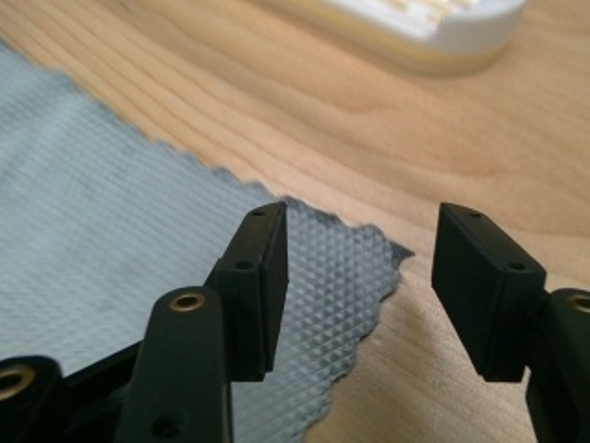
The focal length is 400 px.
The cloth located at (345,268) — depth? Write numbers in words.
twelve centimetres
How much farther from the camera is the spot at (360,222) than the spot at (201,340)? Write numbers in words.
seven centimetres
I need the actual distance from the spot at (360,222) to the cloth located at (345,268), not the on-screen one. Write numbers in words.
two centimetres
